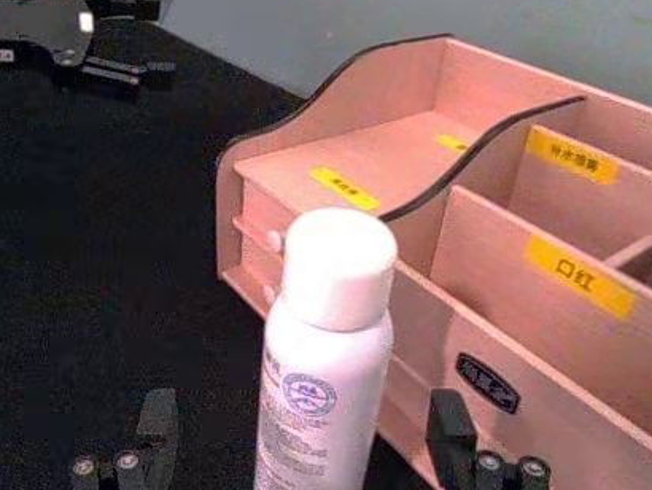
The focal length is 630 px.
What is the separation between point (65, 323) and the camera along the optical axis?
36.0cm

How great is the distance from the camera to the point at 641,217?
31.1 cm

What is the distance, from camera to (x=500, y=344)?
250mm

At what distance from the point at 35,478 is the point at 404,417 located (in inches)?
6.95

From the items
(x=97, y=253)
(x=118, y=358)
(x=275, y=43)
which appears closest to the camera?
(x=118, y=358)

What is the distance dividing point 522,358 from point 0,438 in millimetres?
240

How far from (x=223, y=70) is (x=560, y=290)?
55.9cm

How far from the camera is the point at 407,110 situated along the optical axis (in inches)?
17.44

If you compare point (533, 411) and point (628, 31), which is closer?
point (533, 411)

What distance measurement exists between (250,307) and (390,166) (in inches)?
4.79

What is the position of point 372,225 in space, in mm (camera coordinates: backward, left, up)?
(-202, -15, 7)

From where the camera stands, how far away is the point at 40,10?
1.293 feet

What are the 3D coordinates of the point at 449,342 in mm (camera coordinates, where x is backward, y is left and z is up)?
(-272, -51, -41)

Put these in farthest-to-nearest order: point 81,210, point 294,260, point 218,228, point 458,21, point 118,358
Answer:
point 458,21 > point 81,210 > point 218,228 > point 118,358 > point 294,260

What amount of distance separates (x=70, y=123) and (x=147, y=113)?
0.250ft

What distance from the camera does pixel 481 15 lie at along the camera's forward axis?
498 mm

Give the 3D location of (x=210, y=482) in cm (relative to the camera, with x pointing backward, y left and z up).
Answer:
(-28.8, 5.3, -10.8)

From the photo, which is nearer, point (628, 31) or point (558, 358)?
point (558, 358)

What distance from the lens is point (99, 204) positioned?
469mm

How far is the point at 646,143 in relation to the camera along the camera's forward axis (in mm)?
350

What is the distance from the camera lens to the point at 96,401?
0.316 m

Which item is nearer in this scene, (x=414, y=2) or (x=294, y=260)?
(x=294, y=260)

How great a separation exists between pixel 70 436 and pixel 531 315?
228 millimetres
